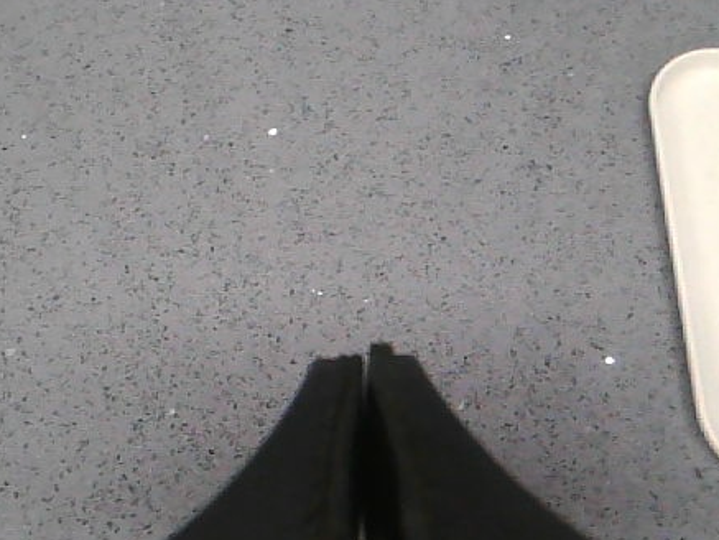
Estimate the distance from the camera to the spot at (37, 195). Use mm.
~417 mm
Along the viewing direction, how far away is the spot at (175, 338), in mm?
~384 mm
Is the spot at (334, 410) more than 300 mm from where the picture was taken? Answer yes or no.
no
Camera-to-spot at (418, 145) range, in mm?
~420 mm
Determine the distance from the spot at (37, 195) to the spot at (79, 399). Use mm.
~113 mm
